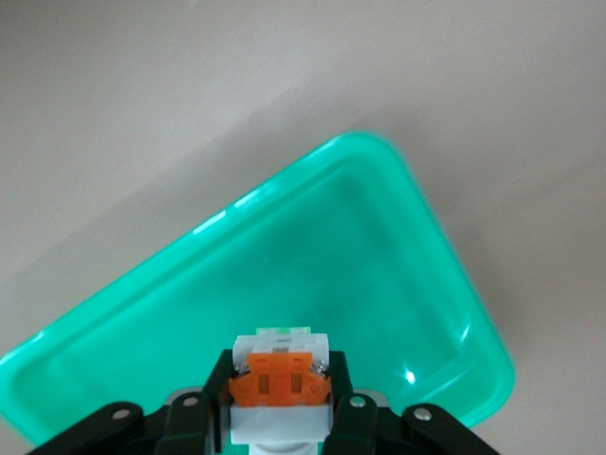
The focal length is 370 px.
Between the point at (x=8, y=123) and the orange block at pixel (x=279, y=379), the greater distance from the camera belongs to the point at (x=8, y=123).
In this image, the depth of the point at (x=242, y=213) is roughly 0.247 m.
Along the camera's viewing axis, the point at (x=362, y=267) is 0.292 m out.
From the lens, the point at (x=140, y=413) is about 0.111 m away.
In the comparison between the point at (x=128, y=62) and the point at (x=223, y=308), the closer to the camera is the point at (x=128, y=62).
Measured in 3D, the distance from the point at (x=268, y=220) to the orange block at pixel (x=279, y=379) is 0.163 m.
Along the camera's viewing axis, the point at (x=268, y=220) is 0.277 m out.
